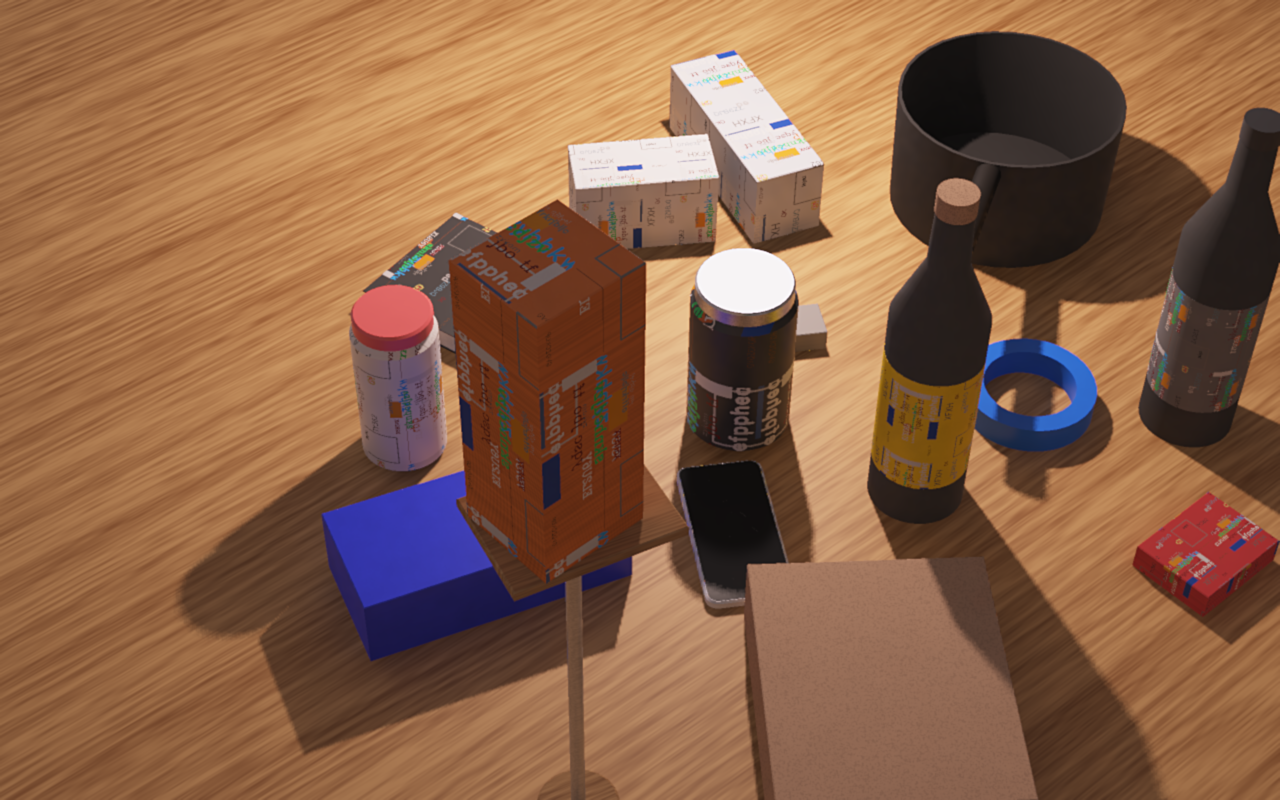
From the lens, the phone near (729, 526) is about 161 centimeters away.
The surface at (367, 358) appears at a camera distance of 157 centimeters.
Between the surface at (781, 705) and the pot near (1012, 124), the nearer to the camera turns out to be the surface at (781, 705).
